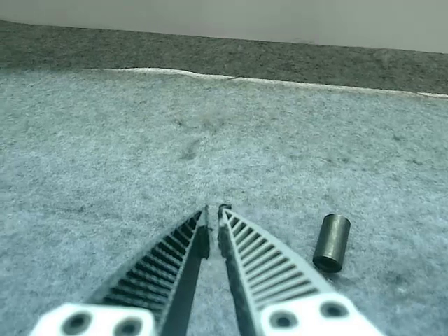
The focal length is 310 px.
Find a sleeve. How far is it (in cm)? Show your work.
Pixel: (332, 242)
Edges: (325, 272), (339, 215)
Size in the image = √((339 − 325)² + (272 − 215)²) = 59 px
True size ≈ 3.9 cm
Depth = focal length × true size ÷ size in the image = 310 × 3.9 ÷ 59 = 20.5 cm
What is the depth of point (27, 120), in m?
0.303
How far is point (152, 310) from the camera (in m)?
0.079
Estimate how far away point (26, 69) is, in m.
0.367
